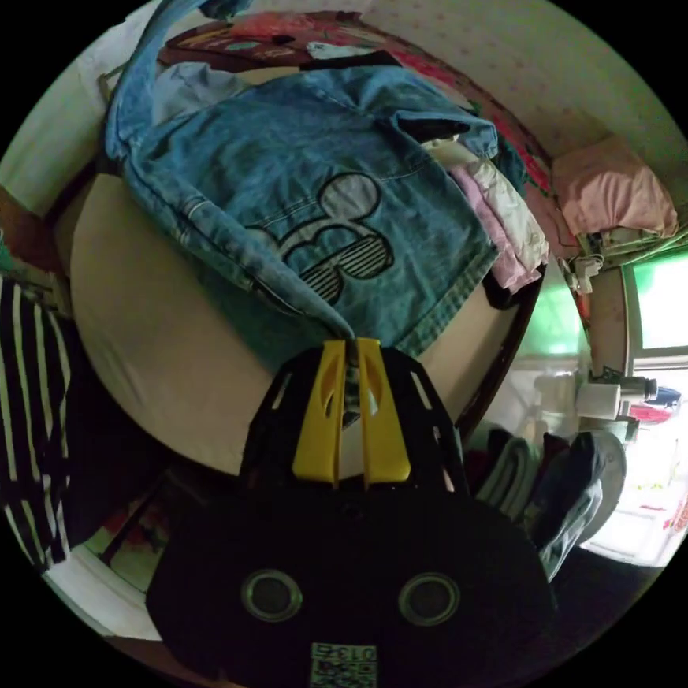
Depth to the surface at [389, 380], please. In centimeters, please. 9.0
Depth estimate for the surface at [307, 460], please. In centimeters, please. 6.3
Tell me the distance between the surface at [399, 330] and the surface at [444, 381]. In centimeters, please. 12.4
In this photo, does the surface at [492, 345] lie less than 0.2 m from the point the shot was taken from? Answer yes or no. no
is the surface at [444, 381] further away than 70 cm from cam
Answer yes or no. no
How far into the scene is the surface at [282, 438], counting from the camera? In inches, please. 2.7
